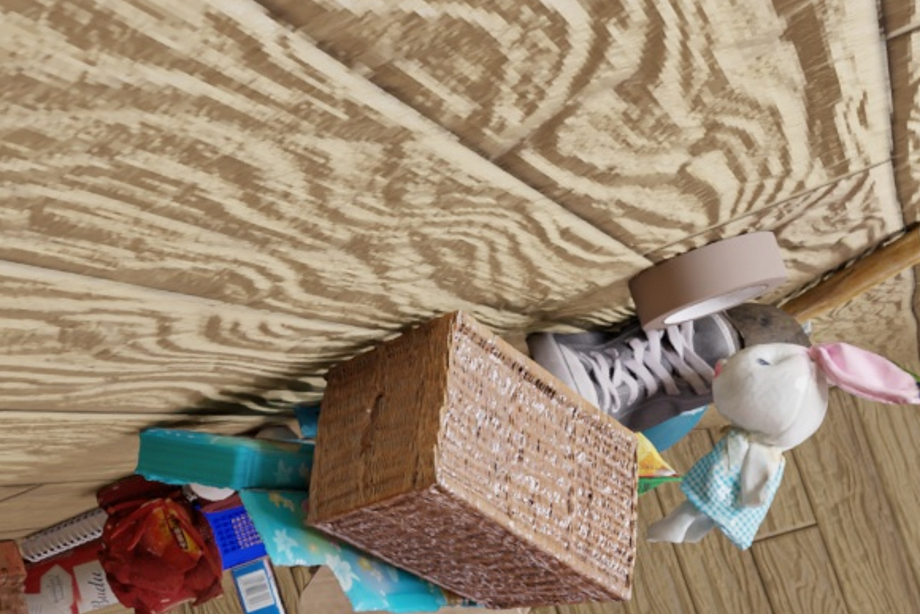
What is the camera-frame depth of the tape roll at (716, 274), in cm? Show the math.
Opposite edges: (633, 303), (782, 254)
Real size across the line of sight ≈ 9.8 cm
Size in pixels = √((782 - 633)² + (303 - 254)²) = 157 px
Focal length ≈ 1460 px
Depth = focal length · real size / size in pixels = 1460 · 9.8 / 157 = 91.1 cm
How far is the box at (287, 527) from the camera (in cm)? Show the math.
Opposite edges: (172, 428), (448, 607)
Real size across the line of sight ≈ 21.3 cm
Size in pixels = √((448 - 172)² + (607 - 428)²) = 329 px
Depth = focal length · real size / size in pixels = 1460 · 21.3 / 329 = 94.5 cm
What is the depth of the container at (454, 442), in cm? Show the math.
Opposite edges: (312, 463), (637, 463)
Real size across the line of sight ≈ 19.7 cm
Size in pixels = 637 - 312 = 325 px
Depth = focal length · real size / size in pixels = 1460 · 19.7 / 325 = 88.5 cm
